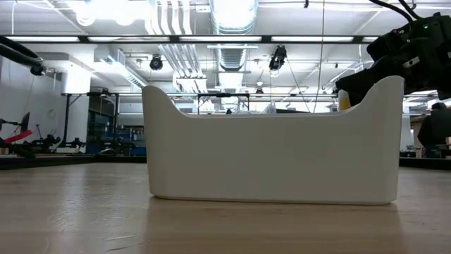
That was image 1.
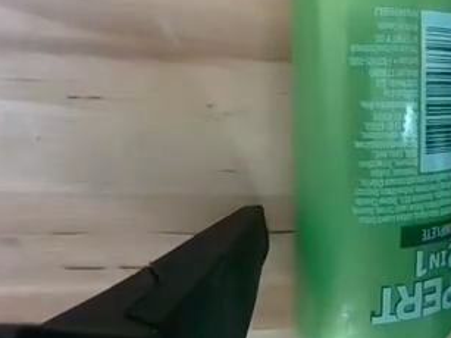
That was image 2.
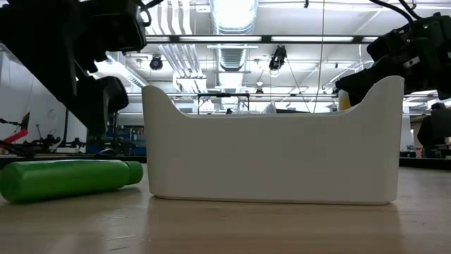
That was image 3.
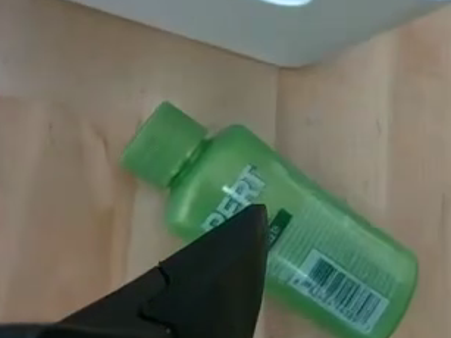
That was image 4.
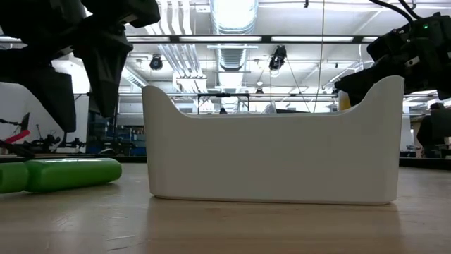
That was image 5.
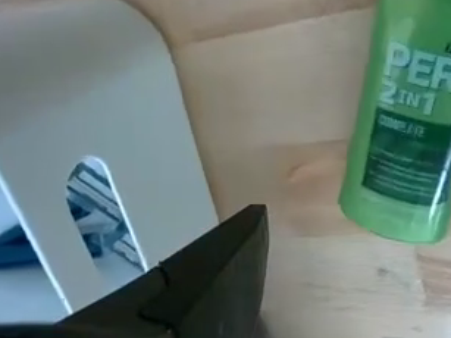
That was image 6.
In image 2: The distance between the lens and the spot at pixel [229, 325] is 0.087m.
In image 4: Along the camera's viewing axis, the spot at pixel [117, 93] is 0.157m out.
